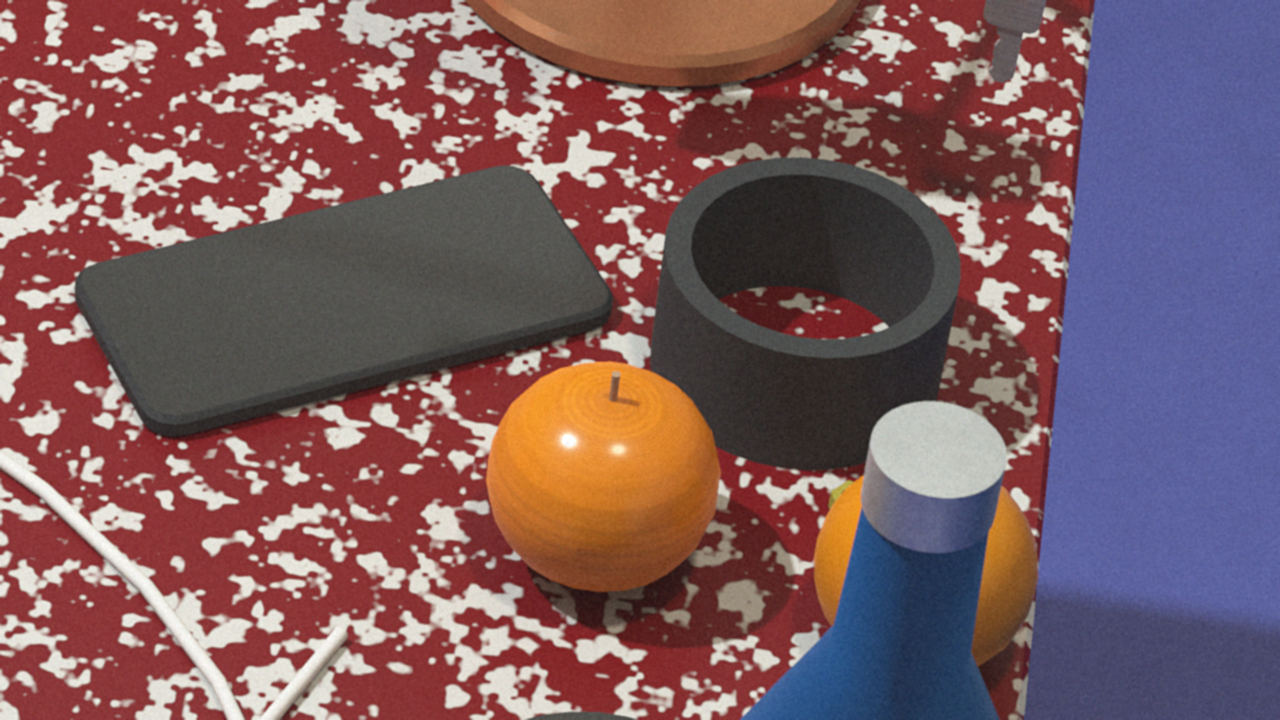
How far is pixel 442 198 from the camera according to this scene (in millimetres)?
1499

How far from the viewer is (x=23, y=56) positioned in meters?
1.543

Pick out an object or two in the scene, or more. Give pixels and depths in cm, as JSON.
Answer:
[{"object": "phone", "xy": [340, 299], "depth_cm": 145.9}]

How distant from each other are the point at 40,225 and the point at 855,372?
10.71 inches

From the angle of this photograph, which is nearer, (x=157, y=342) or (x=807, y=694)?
(x=807, y=694)

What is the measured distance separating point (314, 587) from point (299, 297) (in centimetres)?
11.8

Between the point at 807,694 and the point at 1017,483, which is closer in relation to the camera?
the point at 807,694

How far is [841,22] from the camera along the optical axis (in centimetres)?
158.7

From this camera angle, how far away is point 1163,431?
9.018ft

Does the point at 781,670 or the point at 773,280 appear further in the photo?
the point at 773,280

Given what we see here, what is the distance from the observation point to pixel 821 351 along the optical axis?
140.4 centimetres

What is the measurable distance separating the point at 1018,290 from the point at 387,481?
227 mm

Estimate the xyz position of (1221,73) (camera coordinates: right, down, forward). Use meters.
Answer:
(0.376, -0.185, 2.999)

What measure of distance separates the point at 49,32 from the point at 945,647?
60.8cm

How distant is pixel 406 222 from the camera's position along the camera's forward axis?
1.489m

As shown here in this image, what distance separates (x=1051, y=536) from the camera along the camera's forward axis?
267.6 centimetres

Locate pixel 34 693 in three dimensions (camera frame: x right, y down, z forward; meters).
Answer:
(-0.175, 0.096, 1.338)

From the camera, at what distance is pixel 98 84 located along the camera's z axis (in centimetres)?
153.6
